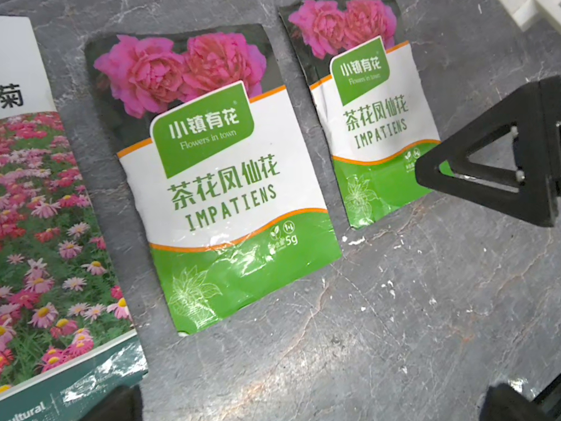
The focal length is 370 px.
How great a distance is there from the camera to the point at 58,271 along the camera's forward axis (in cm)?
18.1

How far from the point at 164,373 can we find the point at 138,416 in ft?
0.339

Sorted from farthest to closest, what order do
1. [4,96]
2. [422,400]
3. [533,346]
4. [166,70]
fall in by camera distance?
[533,346]
[422,400]
[166,70]
[4,96]

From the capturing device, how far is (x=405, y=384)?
0.259 meters

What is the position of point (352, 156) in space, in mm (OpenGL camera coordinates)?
(50, 35, -249)

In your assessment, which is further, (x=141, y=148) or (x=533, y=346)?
(x=533, y=346)

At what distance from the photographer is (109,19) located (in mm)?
198

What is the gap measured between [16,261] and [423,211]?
0.246 m

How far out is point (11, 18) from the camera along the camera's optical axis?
0.179m

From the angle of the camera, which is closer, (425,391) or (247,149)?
(247,149)

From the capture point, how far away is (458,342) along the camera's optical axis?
282mm

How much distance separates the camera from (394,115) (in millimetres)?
269

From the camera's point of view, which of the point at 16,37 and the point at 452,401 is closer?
the point at 16,37

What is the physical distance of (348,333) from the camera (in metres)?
0.244

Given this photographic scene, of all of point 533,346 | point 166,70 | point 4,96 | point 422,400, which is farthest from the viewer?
point 533,346

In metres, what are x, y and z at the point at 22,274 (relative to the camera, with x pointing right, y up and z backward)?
(-0.112, -0.025, -0.176)

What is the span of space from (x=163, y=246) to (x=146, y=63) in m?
0.089

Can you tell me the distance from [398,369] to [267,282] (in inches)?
4.51

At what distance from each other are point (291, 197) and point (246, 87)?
0.067 metres

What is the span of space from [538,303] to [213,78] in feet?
1.079

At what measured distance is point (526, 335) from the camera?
315mm

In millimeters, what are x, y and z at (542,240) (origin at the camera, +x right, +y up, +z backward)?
(247, -26, -334)

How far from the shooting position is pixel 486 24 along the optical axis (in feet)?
1.063
